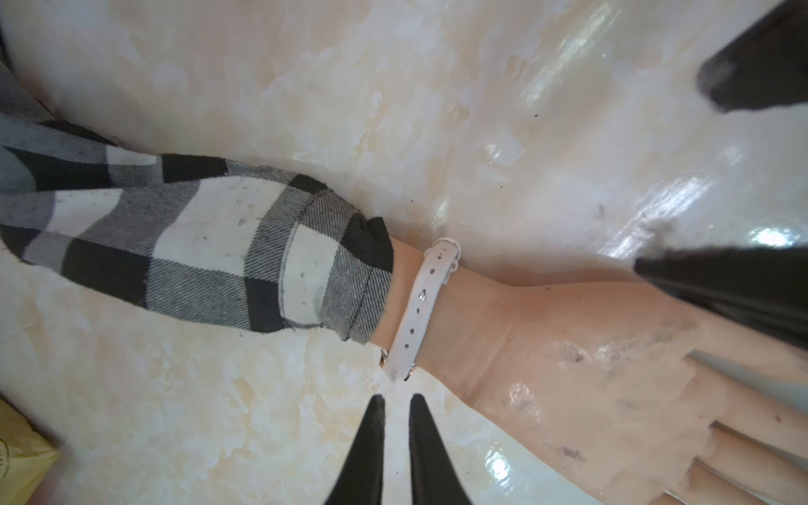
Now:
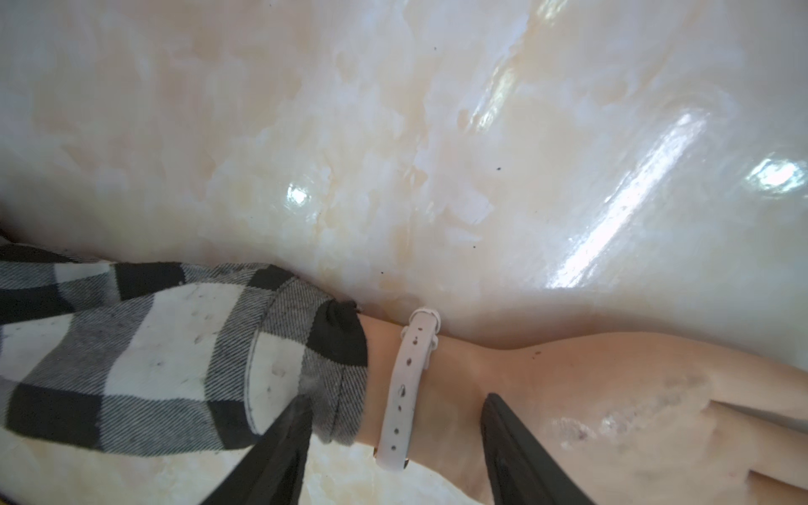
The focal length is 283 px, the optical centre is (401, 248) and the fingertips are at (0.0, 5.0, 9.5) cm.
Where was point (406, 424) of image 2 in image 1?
[422, 325]
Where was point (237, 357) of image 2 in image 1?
[277, 242]
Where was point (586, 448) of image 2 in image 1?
[580, 370]
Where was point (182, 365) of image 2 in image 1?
[226, 241]
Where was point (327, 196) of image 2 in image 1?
[374, 120]
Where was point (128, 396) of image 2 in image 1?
[174, 262]
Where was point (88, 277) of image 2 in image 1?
[134, 165]
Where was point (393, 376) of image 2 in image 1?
[415, 282]
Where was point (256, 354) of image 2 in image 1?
[295, 242]
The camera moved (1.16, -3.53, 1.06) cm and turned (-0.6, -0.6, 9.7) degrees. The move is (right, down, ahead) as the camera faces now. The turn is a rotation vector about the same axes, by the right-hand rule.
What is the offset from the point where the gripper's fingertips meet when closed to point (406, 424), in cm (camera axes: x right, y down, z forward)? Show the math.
In image 1: (422, 325)
Lens distortion: small
Corrected for the turn = (422, 325) rotated by (0.6, 0.6, -9.7) degrees = (437, 317)
Shift in y = 317 - 424 = -107 px
Pixels from centre = 317 - 248 = 69 px
Depth = (focal length * move down - pixels from centre * move ahead) / shift = (283 * (-3.53) - 69 * 1.06) / (-107) = (-998.99 - 73.14) / (-107) = -1072.13 / (-107) = 10.0 cm
Right of the camera ≈ 0.2 cm
Down from the camera ≈ 5.8 cm
From the fingertips = (right, down, depth) - fingertips = (0.2, 5.8, 10.0) - (0.0, 5.0, 9.5) = (0.2, 0.8, 0.5) cm
Would the fingertips close on that exact spot? yes
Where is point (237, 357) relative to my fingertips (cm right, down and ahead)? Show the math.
In image 1: (277, 242)
Lens distortion: small, but non-square pixels can throw off triangulation
Depth ≈ 10.2 cm
Right of the camera ≈ -5.9 cm
Down from the camera ≈ 3.7 cm
From the fingertips = (right, down, depth) - fingertips = (-5.9, 3.7, 10.2) - (0.0, 5.0, 9.5) = (-5.9, -1.3, 0.7) cm
Would the fingertips close on that exact spot? no
